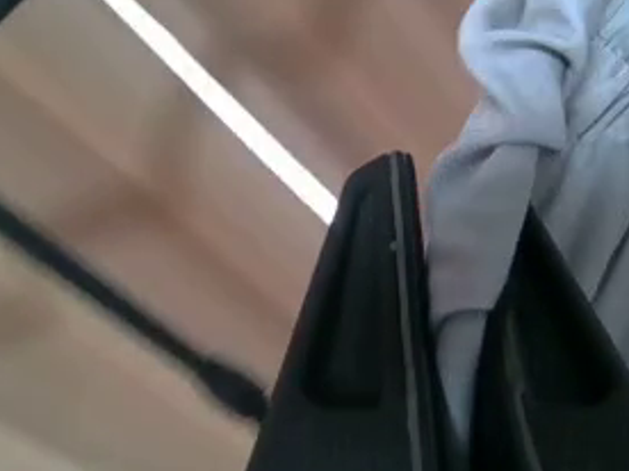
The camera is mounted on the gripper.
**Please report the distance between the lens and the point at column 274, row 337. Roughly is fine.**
87 cm from the camera.

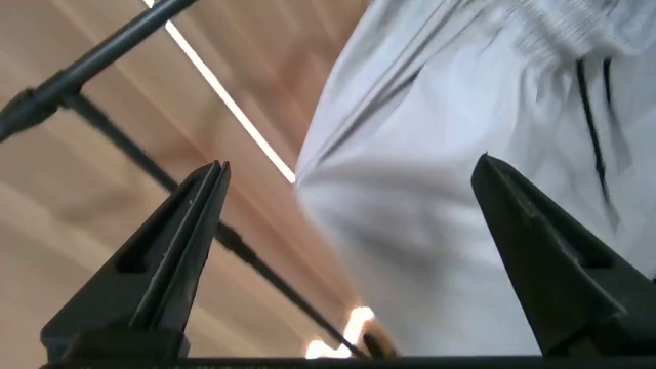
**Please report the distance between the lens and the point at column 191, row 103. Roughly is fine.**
65 cm from the camera.

